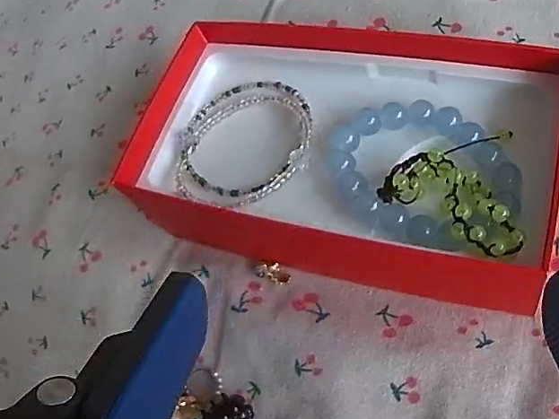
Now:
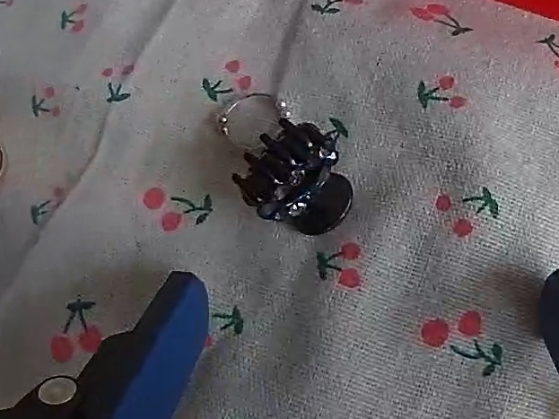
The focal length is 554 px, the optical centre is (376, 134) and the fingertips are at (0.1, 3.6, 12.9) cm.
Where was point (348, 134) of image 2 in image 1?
[260, 391]
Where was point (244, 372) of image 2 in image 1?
out of view
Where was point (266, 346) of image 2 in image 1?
out of view
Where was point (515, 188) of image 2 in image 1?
out of view
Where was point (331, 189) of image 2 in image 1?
out of view
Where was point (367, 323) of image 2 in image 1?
out of view
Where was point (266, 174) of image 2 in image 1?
out of view
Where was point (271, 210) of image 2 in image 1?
out of view
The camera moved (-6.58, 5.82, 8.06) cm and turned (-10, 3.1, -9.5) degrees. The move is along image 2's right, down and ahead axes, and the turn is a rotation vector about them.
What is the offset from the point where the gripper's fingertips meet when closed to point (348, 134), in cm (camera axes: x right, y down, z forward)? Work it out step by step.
Match in image 1: (260, 391)
Lens distortion: too large to triangulate
Estimated depth ≈ 13.5 cm
Right of the camera = (x - centre x) · depth / focal length = (348 - 376) · 13.5 / 554 = -0.7 cm
Down from the camera = (y - centre y) · depth / focal length = (134 - 134) · 13.5 / 554 = 0.0 cm
Offset = (right, down, depth) - fingertips = (-0.7, 0.0, 13.5) - (0.1, 3.6, 12.9) = (-0.8, -3.6, 0.6) cm
Between the fingers? no
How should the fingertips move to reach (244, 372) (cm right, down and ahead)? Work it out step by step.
Match in image 1: out of view, so can't triangulate
Estimated depth ≈ 11.0 cm
Right of the camera ≈ -2.9 cm
Down from the camera ≈ 5.2 cm
Offset = (right, down, depth) - fingertips = (-2.9, 5.2, 11.0) - (0.1, 3.6, 12.9) = (-3.0, 1.6, -1.9) cm
Between the fingers? maybe
